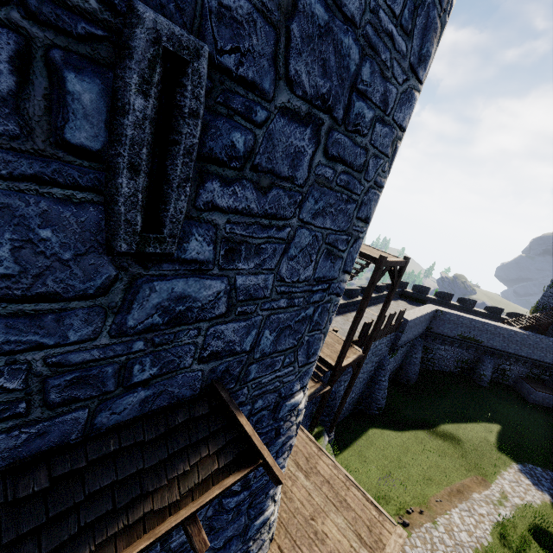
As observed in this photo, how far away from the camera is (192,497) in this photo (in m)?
3.29

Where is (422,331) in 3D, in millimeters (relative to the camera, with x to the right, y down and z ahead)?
(14810, 5581, 28125)

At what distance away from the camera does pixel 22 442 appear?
2260mm

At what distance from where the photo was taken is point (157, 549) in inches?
165

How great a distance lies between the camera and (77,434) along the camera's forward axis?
2.57 meters

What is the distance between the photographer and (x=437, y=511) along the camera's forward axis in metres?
15.3

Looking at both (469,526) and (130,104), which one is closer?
(130,104)

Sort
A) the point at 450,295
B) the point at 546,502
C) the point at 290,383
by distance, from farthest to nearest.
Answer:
1. the point at 450,295
2. the point at 546,502
3. the point at 290,383

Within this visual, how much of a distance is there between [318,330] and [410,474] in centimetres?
1937

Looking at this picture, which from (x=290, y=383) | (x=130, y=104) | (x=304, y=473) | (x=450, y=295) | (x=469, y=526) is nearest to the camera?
(x=130, y=104)

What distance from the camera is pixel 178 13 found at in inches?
70.9

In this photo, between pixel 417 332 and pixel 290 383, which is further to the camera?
pixel 417 332

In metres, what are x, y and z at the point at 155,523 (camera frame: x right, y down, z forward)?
(-1.29, 2.65, 2.97)

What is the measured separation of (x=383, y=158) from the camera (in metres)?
4.18

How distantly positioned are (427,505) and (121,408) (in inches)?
787

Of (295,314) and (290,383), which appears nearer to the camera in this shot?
(295,314)

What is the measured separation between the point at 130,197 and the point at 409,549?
61.1ft

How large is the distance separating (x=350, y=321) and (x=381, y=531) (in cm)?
1458

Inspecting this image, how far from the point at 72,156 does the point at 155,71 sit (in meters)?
0.75

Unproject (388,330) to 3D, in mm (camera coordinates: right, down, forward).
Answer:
(8555, 4129, 21141)

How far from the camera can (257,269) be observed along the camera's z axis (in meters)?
3.30

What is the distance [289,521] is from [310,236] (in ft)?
26.4

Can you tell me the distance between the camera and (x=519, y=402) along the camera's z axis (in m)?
29.2
